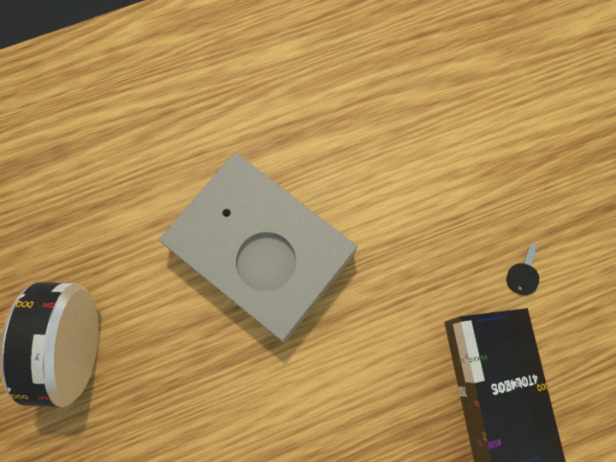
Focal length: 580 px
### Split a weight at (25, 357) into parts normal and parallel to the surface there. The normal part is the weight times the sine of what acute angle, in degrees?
76 deg.

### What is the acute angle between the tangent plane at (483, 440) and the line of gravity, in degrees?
1 deg.

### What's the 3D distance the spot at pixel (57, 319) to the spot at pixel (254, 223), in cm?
14.9 centimetres.

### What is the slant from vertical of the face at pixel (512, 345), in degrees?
54 deg.

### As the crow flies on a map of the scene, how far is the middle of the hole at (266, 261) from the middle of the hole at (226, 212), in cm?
4.8 centimetres.

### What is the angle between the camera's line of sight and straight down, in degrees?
13 deg.

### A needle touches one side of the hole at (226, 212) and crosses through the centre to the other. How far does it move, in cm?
0.6 centimetres.

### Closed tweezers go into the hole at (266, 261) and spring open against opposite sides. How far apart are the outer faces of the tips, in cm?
4.4 centimetres.

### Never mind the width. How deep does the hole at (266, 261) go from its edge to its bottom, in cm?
0.8 centimetres.

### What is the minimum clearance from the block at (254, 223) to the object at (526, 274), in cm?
12.2 centimetres.

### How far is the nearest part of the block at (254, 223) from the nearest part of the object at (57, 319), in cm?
6.2 centimetres.

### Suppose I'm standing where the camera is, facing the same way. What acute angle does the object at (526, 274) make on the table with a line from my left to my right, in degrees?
68 deg.

